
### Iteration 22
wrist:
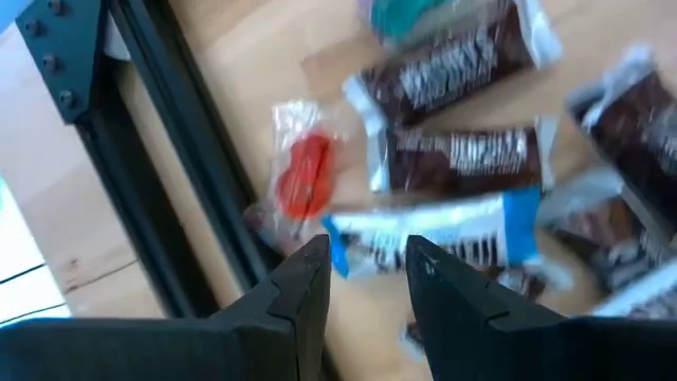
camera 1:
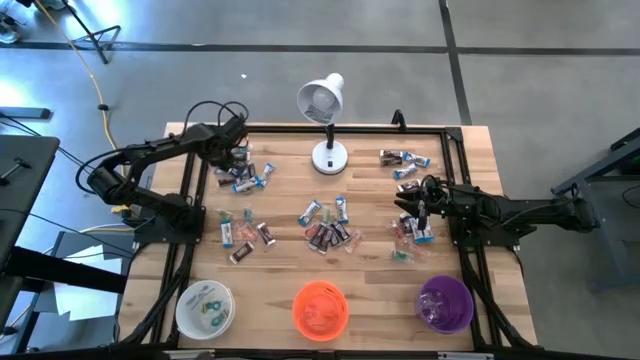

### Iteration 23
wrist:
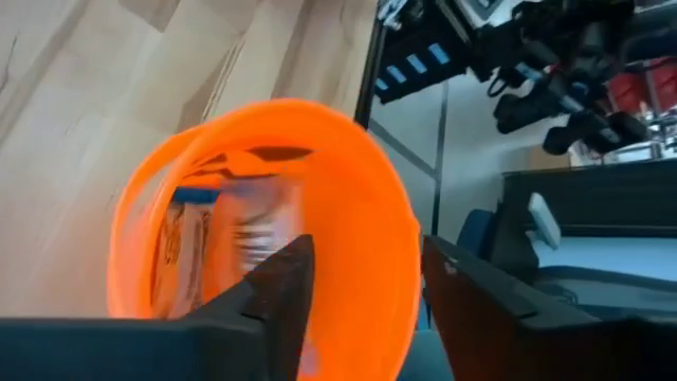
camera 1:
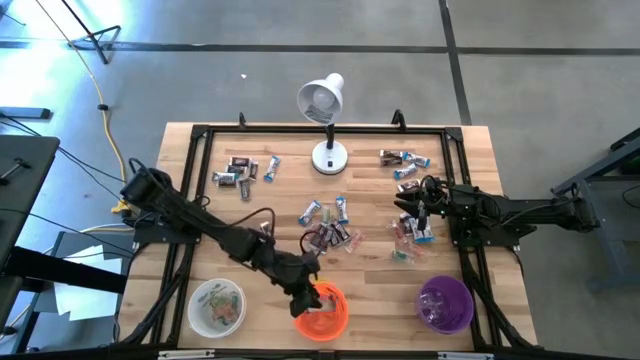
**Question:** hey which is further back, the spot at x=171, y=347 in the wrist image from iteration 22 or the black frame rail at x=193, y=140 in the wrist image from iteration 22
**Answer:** black frame rail at x=193, y=140 in the wrist image from iteration 22

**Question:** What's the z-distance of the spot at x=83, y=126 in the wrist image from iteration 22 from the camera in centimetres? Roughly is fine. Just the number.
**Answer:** 19

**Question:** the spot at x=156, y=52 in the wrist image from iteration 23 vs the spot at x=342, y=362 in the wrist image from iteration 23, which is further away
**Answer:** spot at x=156, y=52 in the wrist image from iteration 23

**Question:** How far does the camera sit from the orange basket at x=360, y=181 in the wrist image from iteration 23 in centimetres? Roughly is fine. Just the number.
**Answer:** 20

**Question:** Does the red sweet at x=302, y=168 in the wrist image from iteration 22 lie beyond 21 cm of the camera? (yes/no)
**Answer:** no

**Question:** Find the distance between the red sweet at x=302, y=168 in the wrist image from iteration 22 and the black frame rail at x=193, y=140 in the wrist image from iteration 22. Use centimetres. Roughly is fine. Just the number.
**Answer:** 6

